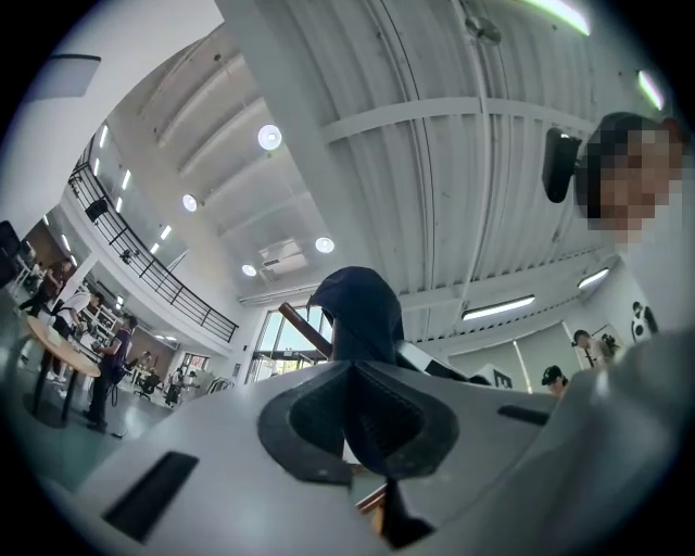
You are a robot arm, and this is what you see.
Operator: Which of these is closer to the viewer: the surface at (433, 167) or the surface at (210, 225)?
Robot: the surface at (433, 167)
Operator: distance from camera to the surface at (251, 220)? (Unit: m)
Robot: approx. 4.25 m
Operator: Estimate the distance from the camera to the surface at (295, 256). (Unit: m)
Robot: approx. 5.01 m
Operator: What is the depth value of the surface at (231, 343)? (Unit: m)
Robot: approx. 5.04 m
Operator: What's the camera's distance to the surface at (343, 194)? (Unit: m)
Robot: approx. 1.09 m
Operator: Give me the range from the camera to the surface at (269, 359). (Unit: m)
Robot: approx. 4.58 m
